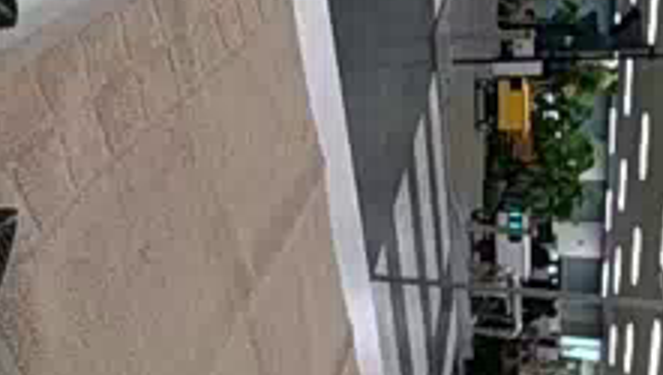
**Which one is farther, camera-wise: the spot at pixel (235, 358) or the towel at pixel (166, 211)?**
The spot at pixel (235, 358) is farther.

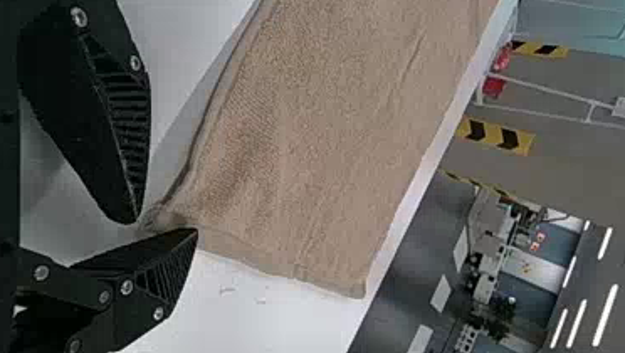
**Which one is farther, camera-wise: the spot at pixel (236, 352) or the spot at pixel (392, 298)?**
The spot at pixel (392, 298) is farther.

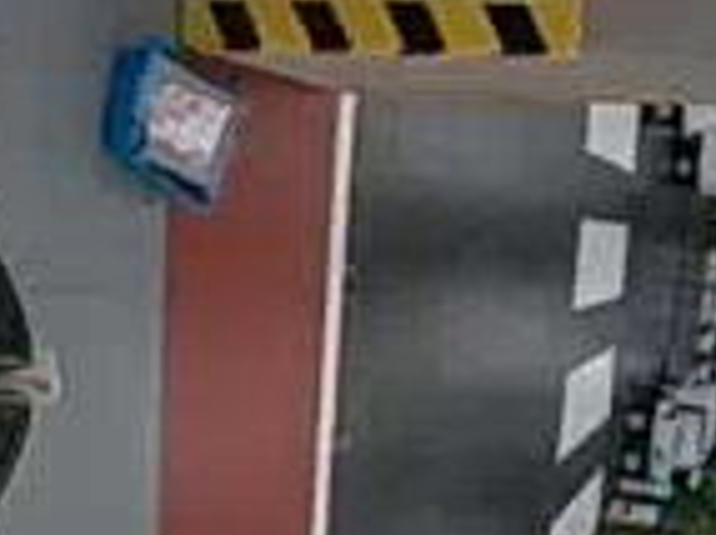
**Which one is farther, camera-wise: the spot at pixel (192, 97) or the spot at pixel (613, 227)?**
The spot at pixel (613, 227) is farther.

